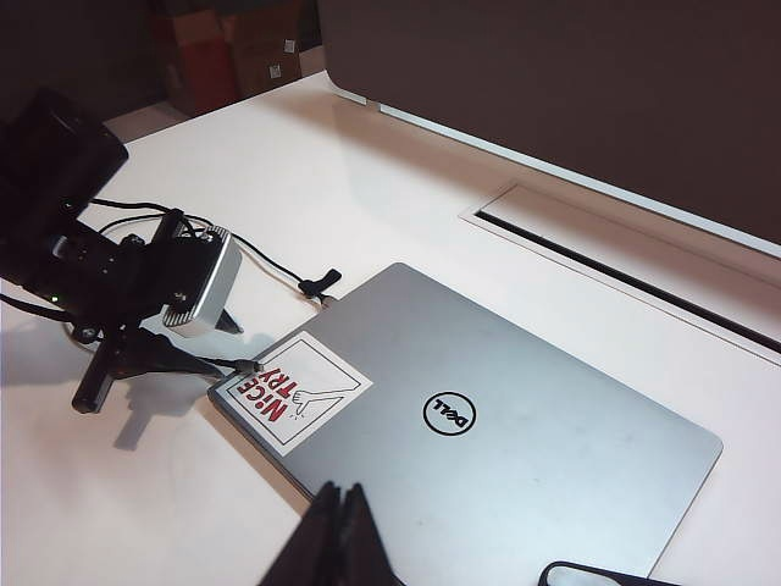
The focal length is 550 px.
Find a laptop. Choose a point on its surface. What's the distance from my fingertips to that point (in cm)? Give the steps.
Where the fingertips would meet: at (345, 507), depth ≈ 9.6 cm
Laptop: at (487, 426), depth ≈ 41.4 cm
Forward = object depth − fingertip depth = 41.4 − 9.6 = 31.8 cm
Right of the fingertips ≈ 7.6 cm
Down from the fingertips ≈ 6.4 cm
Distance = √(forward² + right² + down²) = √(31.8² + 7.6² + 6.4²) = 33.3 cm
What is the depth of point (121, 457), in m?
0.424
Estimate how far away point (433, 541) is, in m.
0.351
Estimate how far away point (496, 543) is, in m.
0.349
